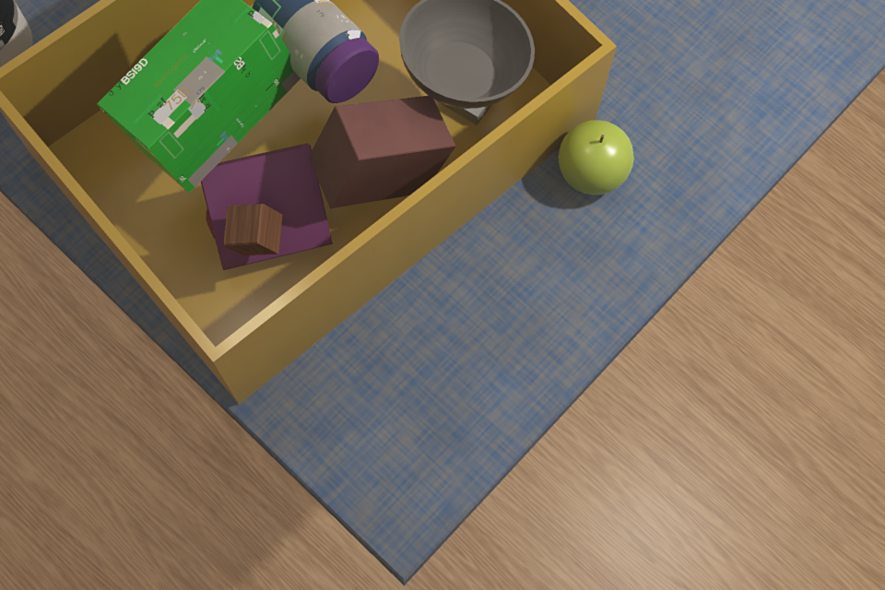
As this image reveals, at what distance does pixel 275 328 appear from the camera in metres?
0.85

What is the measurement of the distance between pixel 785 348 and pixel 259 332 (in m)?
1.30

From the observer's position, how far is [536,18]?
96.7 cm

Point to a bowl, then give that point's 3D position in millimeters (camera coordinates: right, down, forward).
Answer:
(466, 51), at (20, -203, 949)

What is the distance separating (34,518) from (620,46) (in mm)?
1257

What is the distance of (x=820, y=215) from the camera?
2010mm

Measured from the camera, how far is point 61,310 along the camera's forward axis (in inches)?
75.99

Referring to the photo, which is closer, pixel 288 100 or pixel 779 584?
pixel 288 100

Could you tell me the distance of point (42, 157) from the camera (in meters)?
0.87

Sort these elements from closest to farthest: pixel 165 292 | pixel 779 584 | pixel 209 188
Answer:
1. pixel 165 292
2. pixel 209 188
3. pixel 779 584

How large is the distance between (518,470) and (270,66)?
1099 mm

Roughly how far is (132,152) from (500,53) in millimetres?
332

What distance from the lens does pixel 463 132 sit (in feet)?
3.31

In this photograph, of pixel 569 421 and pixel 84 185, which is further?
pixel 569 421

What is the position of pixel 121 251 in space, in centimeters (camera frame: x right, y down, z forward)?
(-23.7, -3.2, 84.2)

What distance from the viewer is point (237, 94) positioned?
87.4 cm

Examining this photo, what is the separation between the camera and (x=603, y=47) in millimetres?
907

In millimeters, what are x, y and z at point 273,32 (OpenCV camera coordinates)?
(-127, -198, 860)
